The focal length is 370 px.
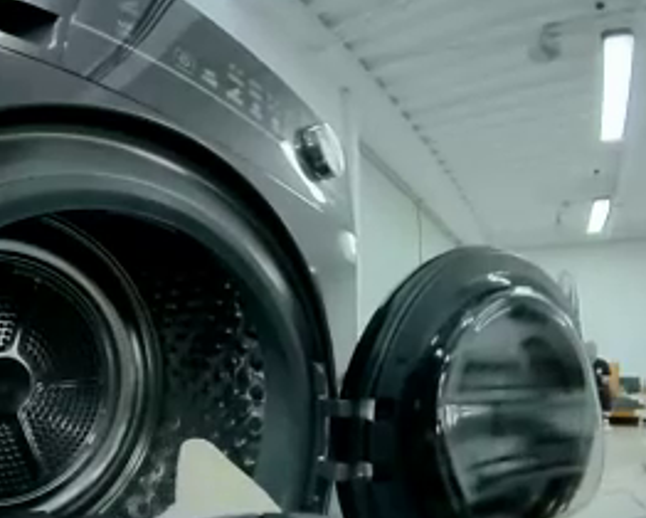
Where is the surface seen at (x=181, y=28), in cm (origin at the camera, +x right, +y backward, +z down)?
(-10.3, -26.6, -18.6)

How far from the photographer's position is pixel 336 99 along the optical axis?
2548 mm

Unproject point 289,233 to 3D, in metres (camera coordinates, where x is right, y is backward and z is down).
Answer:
(-0.030, -0.348, -0.024)

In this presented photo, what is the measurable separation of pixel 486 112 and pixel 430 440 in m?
3.361

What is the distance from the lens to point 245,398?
0.532 m

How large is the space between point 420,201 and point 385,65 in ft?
5.513

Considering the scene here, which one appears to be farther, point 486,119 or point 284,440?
point 486,119

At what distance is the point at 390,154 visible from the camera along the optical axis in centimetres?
330.6

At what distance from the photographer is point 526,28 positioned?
221.2 cm

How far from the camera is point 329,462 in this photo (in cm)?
35.2

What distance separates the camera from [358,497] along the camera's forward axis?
337mm

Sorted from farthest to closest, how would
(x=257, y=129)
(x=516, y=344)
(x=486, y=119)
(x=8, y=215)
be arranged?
(x=486, y=119), (x=516, y=344), (x=257, y=129), (x=8, y=215)

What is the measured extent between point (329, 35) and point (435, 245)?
2709 millimetres

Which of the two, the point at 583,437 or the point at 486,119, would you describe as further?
the point at 486,119

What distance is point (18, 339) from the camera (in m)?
0.478

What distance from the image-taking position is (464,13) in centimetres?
217.7

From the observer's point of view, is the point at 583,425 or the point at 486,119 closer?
the point at 583,425

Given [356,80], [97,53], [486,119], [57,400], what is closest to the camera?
[97,53]

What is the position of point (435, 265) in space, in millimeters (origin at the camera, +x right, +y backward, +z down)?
(135, -452, 5)

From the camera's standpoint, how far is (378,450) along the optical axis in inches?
13.72

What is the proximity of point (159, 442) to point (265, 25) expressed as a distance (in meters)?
2.134

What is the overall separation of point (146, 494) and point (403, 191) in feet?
11.657

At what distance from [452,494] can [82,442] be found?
0.613 m
